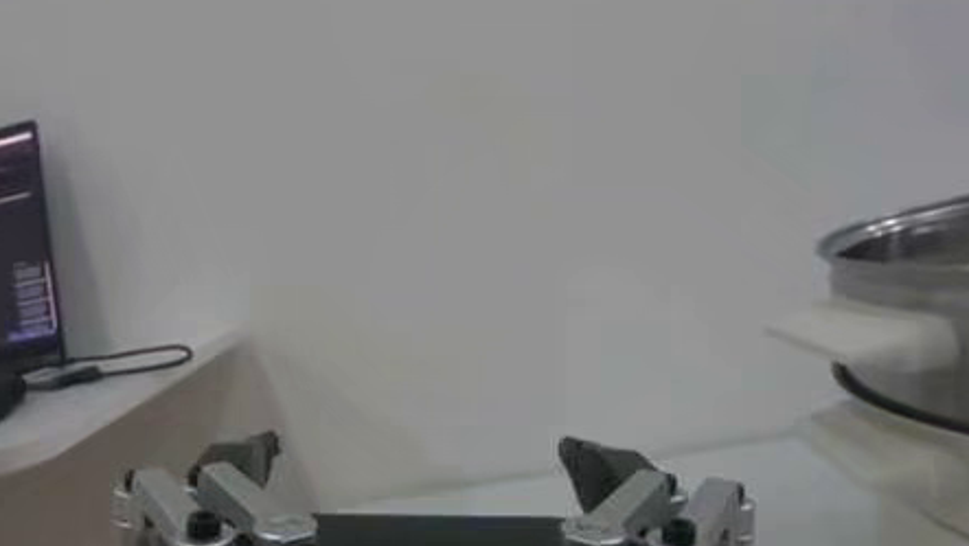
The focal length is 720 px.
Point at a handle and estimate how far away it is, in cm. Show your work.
Position in the image: (869, 336)
Endpoints: (780, 322), (958, 351)
Apparent size = √((958 − 780)² + (351 − 322)²) = 180 px
Real size ≈ 8.2 cm
Depth = focal length × real size ÷ apparent size = 720 × 8.2 ÷ 180 = 32.8 cm
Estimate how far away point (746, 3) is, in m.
0.642
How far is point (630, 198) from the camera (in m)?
0.677
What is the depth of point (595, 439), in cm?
70.6
